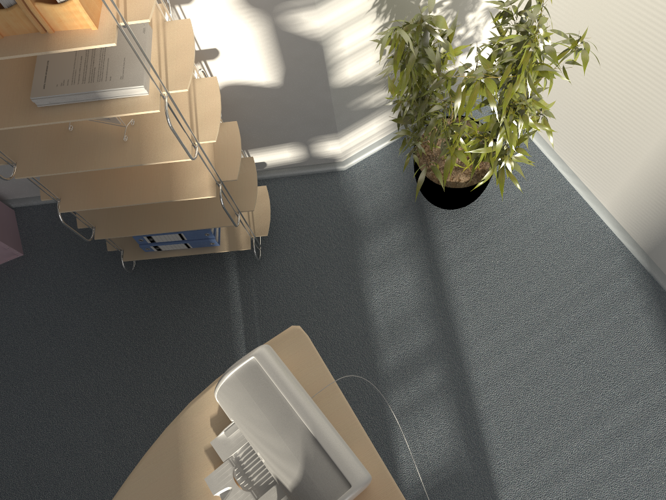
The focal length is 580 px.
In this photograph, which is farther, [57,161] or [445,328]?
[445,328]

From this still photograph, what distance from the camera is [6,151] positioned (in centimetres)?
178

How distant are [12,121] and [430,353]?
164cm

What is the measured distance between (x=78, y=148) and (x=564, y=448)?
1.97 metres

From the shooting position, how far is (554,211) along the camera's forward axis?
2.46m

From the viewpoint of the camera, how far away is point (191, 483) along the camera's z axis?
1.52 m

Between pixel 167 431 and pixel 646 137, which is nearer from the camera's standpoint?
pixel 167 431

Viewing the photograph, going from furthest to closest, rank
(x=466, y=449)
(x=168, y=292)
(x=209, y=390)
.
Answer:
1. (x=168, y=292)
2. (x=466, y=449)
3. (x=209, y=390)

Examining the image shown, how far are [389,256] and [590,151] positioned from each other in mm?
904

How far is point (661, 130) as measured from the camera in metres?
1.89

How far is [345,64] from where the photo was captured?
2050mm

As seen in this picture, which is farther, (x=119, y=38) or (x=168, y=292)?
(x=168, y=292)

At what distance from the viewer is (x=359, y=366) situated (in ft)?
7.58

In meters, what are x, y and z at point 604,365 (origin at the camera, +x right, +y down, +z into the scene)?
(1.05, 0.44, 2.22)

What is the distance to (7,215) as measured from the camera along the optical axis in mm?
2650

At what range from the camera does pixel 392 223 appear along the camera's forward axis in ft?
8.26

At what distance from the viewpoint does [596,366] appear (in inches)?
87.4

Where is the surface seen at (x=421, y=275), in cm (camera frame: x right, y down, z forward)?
(37, 11, 242)

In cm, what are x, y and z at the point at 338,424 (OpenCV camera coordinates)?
(1, 47, 154)

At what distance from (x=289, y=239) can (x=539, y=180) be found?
3.69ft

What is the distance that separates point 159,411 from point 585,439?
165 cm

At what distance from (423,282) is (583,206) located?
762 millimetres

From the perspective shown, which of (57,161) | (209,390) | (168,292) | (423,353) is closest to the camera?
(209,390)
